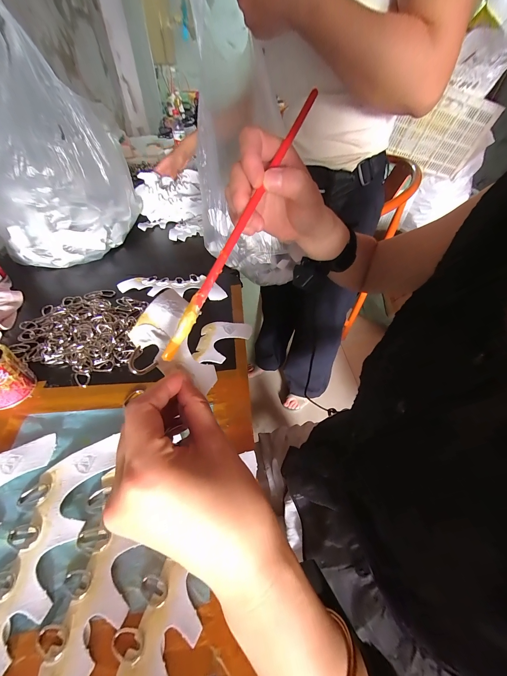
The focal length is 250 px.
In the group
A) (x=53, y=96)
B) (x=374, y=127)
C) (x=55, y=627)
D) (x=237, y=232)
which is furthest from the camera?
(x=374, y=127)

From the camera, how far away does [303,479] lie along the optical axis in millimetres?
368

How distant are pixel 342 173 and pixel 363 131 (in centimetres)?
7.6

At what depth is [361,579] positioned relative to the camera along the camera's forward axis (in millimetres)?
300

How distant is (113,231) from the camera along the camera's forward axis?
1.999ft

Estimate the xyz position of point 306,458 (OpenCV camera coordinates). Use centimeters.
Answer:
(8.1, 18.6, 38.3)

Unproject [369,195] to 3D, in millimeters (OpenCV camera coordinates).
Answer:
(262, -321, 559)

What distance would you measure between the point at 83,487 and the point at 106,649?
0.140 meters

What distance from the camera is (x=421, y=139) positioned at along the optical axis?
1.309 meters

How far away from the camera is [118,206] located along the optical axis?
624mm

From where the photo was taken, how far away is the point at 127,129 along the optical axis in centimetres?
139.1

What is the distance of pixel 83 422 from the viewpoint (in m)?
0.338

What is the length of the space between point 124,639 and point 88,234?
0.669 meters

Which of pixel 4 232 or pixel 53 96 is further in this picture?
pixel 4 232

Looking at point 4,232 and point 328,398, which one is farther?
point 328,398

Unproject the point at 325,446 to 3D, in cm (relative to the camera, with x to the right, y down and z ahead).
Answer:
(11.1, 16.8, 38.2)

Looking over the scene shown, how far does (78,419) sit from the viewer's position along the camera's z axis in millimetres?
341

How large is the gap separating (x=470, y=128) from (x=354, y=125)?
1374 mm

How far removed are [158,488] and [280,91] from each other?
0.671 metres

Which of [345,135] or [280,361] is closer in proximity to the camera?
[345,135]

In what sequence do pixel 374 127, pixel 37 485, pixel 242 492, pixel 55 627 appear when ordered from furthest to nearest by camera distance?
pixel 374 127 → pixel 37 485 → pixel 55 627 → pixel 242 492

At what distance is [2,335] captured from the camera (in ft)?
1.424

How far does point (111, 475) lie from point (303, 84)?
0.777 m
